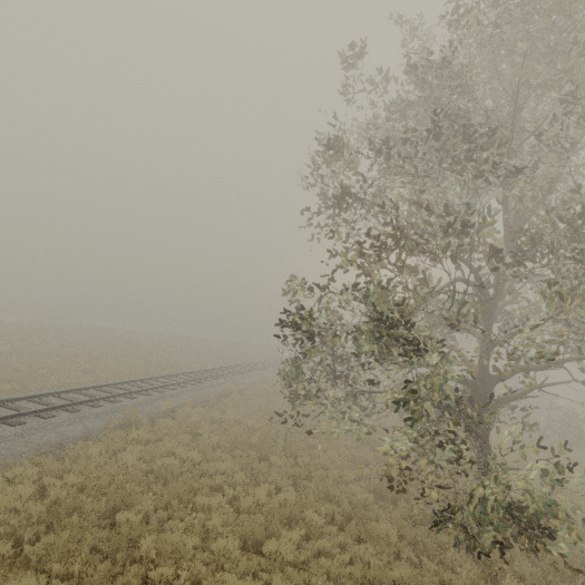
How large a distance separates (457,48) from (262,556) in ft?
39.4

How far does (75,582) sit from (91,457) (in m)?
5.25

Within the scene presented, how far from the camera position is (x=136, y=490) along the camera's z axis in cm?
981

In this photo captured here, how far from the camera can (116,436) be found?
42.9 ft

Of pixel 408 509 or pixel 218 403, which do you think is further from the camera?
pixel 218 403

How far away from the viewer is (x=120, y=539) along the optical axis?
7.62m

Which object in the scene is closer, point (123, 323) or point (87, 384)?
point (87, 384)

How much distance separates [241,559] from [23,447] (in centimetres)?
752

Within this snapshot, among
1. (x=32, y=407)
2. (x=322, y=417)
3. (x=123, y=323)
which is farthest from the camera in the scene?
(x=123, y=323)

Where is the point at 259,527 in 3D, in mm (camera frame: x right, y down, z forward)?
(-782, 5816, 9252)

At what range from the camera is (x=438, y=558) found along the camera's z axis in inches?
356

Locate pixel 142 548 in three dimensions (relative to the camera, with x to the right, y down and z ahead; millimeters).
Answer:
(-2795, 4803, 7170)

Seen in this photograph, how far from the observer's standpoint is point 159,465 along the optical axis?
36.7 feet

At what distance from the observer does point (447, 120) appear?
802cm

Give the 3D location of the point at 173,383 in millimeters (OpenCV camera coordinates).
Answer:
(-6563, 5034, 20686)

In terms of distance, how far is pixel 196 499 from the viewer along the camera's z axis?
972 centimetres

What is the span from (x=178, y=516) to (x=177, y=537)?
1504 mm

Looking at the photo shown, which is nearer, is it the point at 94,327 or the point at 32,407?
the point at 32,407

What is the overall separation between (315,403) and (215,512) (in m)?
4.14

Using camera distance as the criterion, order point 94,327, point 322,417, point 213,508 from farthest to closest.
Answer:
point 94,327 → point 322,417 → point 213,508
